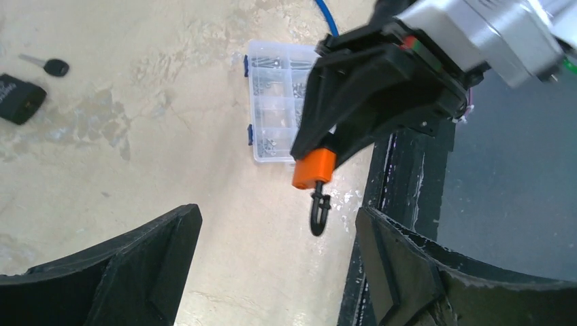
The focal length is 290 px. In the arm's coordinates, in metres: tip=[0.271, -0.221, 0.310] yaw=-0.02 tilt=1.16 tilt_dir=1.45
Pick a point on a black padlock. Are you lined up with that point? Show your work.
Black padlock: pixel (22, 95)
Going straight down, the gripper lands at: (239, 241)
Gap right in the picture: about -0.293 m
Gap up in the picture: about 0.177 m
Picture right, in the arm's axes = (cos(yaw), sin(yaw)) = (cos(-0.02), sin(-0.02)) = (1.000, -0.020)
Picture up, in the arm's axes = (-sin(yaw), cos(yaw)) = (0.020, 1.000)
Move = gap right * picture right + gap up * picture up = -0.293 * (1.000, -0.020) + 0.177 * (0.020, 1.000) = (-0.289, 0.183) m
New position = tip + move = (0.271, -0.221) + (-0.289, 0.183) = (-0.018, -0.038) m
Length of the move = sqrt((-0.289)^2 + 0.183^2) = 0.342 m
Lined up (within 0.02 m)? 0.342 >= 0.02, so no
